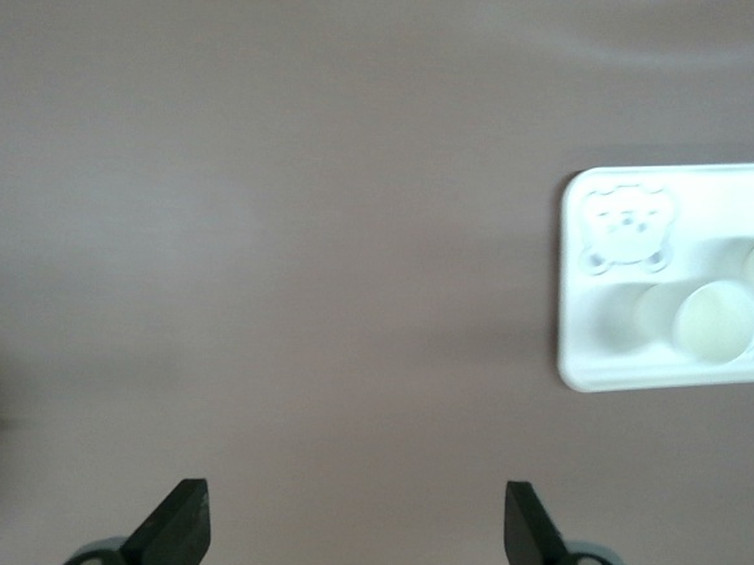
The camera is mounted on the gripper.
<question>After a pan to centre the cups that stops halfway, on which side of centre does the cups remain, left or right?</question>
<answer>Right.</answer>
<question>For the longest reach from an image edge to the tray at x=579, y=368, should the arm enter from the left or right edge?</question>
<answer>Left.</answer>
<question>Which half of the frame is the better place to drop a tool that must not touch the part of the tray at x=579, y=368, left or right?</question>
<answer>Left.</answer>
